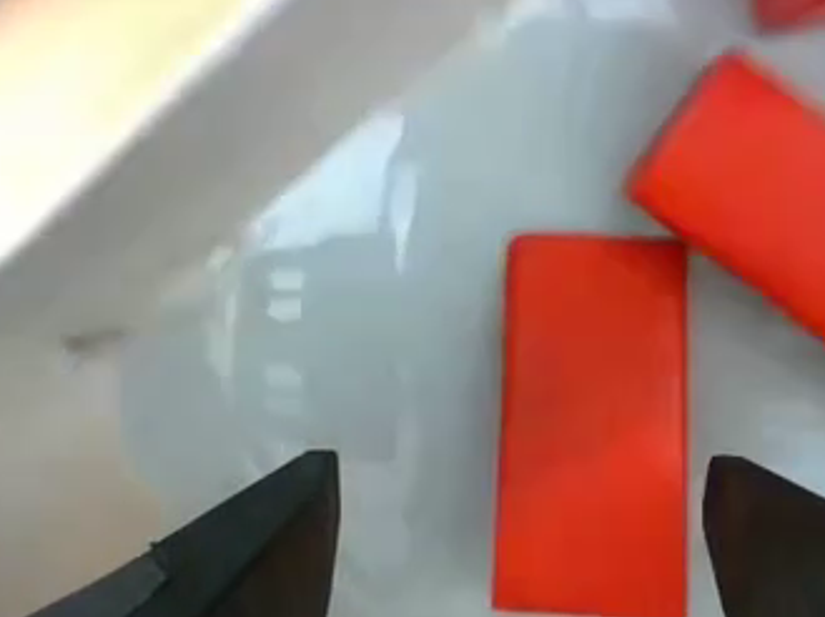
The red block seen at (x=593, y=425): how wide (millimetres)? Use a full sentence.
To grasp the red block seen at (x=593, y=425), the gripper must open about 30 millimeters.
Work out how long the red block seen at (x=593, y=425) is. Give it in millimetres. Use a full sentence.
Measured end to end, the red block seen at (x=593, y=425) is approximately 63 millimeters.
